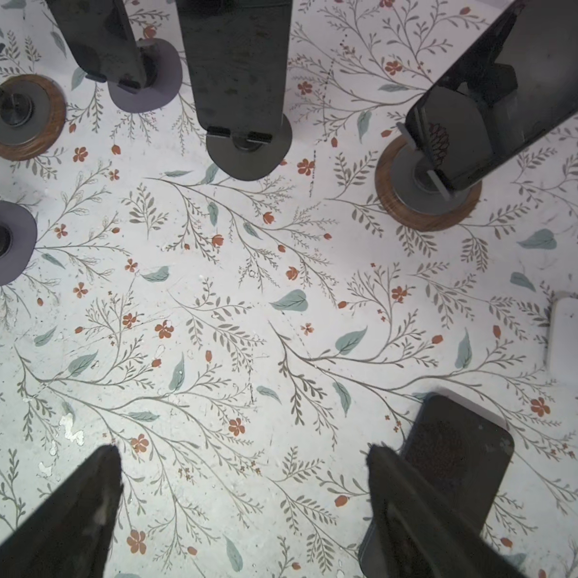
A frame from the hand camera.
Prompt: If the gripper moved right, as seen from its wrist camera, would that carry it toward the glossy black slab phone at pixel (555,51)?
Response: yes

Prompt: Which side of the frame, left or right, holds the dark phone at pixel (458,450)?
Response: right

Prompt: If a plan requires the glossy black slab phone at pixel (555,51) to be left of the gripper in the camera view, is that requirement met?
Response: no

